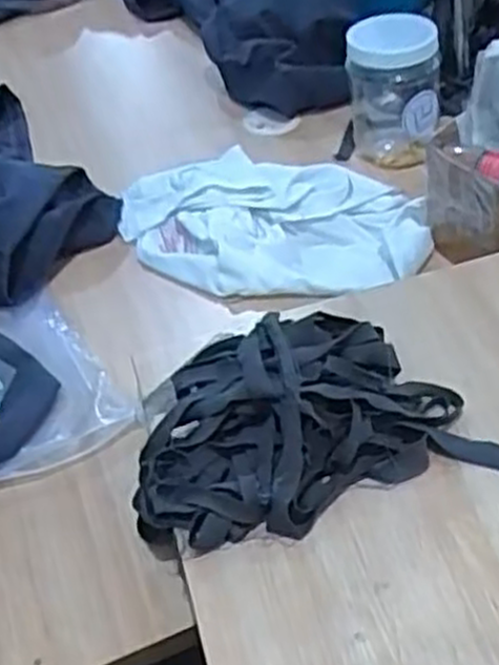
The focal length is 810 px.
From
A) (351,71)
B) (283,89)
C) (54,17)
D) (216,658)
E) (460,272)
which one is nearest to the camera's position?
(216,658)

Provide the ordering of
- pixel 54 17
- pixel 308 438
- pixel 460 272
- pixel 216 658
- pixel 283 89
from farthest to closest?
pixel 54 17, pixel 283 89, pixel 460 272, pixel 308 438, pixel 216 658

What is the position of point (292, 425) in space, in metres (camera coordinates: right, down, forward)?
(0.029, 0.063, 0.546)

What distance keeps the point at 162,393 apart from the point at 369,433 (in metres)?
0.175

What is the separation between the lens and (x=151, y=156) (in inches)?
44.69

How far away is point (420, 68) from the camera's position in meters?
0.839

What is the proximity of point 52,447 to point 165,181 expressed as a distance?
13.59 inches

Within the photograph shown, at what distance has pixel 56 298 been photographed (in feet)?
2.770

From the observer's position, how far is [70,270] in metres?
0.859

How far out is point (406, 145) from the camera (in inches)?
35.50

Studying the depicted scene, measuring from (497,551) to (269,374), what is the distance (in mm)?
193

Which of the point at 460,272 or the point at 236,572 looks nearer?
the point at 236,572

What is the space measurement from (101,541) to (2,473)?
0.364ft

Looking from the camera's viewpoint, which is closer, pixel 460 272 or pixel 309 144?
pixel 460 272

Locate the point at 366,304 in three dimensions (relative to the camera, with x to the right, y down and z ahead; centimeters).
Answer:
(9.7, -2.2, 68.0)

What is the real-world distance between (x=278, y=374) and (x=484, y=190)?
10.74 inches

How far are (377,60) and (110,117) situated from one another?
0.387 meters

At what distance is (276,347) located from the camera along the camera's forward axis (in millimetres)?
566

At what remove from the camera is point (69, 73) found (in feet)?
3.771

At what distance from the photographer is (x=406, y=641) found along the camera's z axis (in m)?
0.451

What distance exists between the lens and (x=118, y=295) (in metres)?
0.830

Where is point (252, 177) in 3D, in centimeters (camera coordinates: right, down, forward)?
(0.8, -14.9, 85.8)
